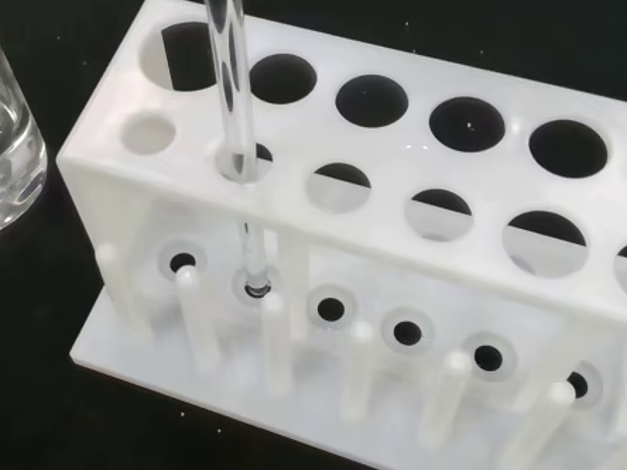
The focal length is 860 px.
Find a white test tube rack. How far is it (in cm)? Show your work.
Location: (413, 347)
Edge pixels: (351, 459), (444, 62)
Size in the image = √((444 - 351)² + (459 - 62)²) = 408 px
Real size ≈ 13.2 cm
Depth = focal length × real size / size in the image = 860 × 13.2 / 408 = 27.8 cm
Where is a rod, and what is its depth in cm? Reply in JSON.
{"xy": [233, 103], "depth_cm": 21.3}
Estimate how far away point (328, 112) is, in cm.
25.4
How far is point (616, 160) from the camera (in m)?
0.239
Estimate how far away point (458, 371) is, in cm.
23.4
